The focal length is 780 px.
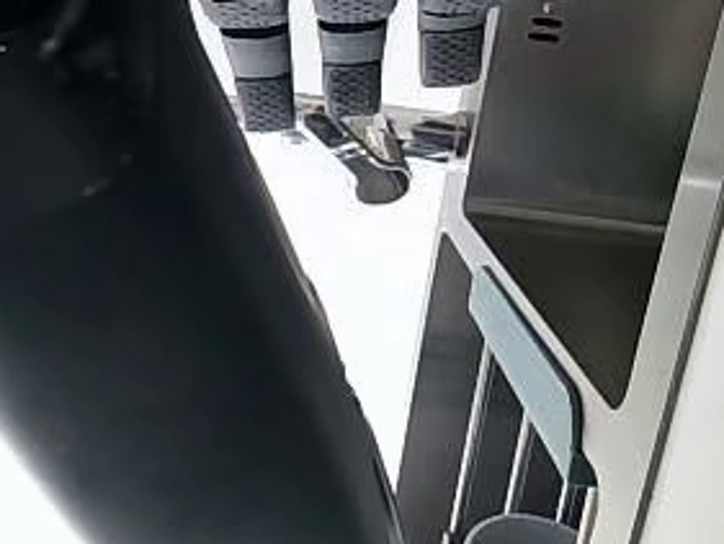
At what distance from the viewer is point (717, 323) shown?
24.9cm

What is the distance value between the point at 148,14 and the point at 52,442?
0.040 m

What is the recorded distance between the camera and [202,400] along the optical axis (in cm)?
6.9

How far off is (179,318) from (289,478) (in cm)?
2.2

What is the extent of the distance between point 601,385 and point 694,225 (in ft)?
0.288

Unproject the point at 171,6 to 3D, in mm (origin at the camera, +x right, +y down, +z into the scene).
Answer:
(-15, -21, 59)

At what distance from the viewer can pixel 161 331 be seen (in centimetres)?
6.4

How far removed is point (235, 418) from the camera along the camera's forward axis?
7.1 cm

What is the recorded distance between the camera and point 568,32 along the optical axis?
498 millimetres

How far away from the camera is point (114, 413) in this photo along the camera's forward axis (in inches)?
2.69

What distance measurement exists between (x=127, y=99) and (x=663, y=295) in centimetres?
24.8

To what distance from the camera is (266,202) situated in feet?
0.230

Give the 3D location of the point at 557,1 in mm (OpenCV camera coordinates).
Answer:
(122, -171, 493)

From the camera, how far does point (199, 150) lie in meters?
0.061

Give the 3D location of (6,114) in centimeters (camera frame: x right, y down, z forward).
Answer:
(-2.5, -1.1, 5.2)

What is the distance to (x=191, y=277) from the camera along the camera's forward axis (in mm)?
63
